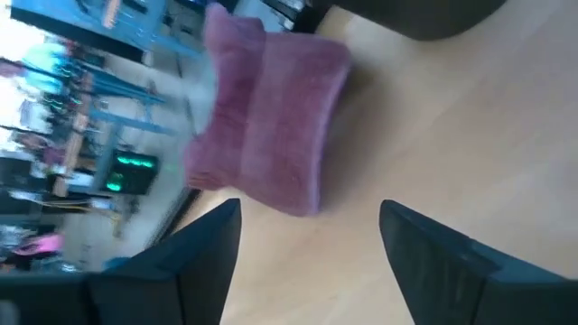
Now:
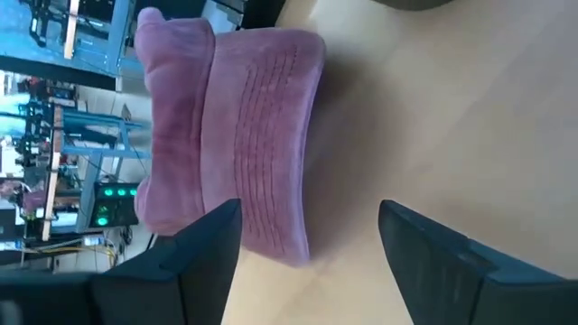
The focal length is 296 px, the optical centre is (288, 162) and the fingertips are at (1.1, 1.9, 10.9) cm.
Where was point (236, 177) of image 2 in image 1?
[275, 140]
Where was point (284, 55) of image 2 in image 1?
[322, 58]
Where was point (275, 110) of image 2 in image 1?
[310, 96]
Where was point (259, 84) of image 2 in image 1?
[301, 76]
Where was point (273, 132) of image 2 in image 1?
[306, 110]
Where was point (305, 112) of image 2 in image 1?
[333, 100]
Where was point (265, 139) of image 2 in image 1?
[301, 114]
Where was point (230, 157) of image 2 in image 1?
[272, 125]
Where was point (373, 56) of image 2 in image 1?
[387, 68]
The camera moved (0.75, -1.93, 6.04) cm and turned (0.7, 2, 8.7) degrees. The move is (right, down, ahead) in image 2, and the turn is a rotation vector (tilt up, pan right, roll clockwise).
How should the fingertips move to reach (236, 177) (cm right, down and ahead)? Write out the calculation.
Match in image 1: (275, 140)
Lens distortion: small
Without the rotation = (275, 140) rotated by (-0.7, -2, -8.7) degrees = (262, 147)
Disparity in y = 147 − 177 = -30 px
Pixels from centre = 147 − 162 = -15 px
Depth = (focal length × move down − pixels from centre × move ahead) / disparity = (296 × (-1.93) − (-15) × 6.04) / (-30) = (-571.28 − (-90.6)) / (-30) = -480.68 / (-30) = 16.0 cm
Right of the camera = (x − centre x) × depth / focal length = (236 − 288) × 16.0 / 296 = -2.8 cm
Down from the camera = (y − centre y) × depth / focal length = (177 − 162) × 16.0 / 296 = 0.8 cm
From the fingertips = (right, down, depth) − fingertips = (-2.8, 0.8, 16.0) − (1.1, 1.9, 10.9) = (-3.9, -1.1, 5.1) cm
Between the fingers? no
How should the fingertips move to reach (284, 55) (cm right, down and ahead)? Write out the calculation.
Match in image 1: (322, 58)
Lens distortion: small, but there's too little parallax to triangulate reliably
Depth ≈ 14.5 cm
Right of the camera = (x − centre x) × depth / focal length = (284 − 288) × 14.5 / 296 = -0.2 cm
Down from the camera = (y − centre y) × depth / focal length = (55 − 162) × 14.5 / 296 = -5.2 cm
From the fingertips = (right, down, depth) − fingertips = (-0.2, -5.2, 14.5) − (1.1, 1.9, 10.9) = (-1.3, -7.1, 3.6) cm
Between the fingers? no
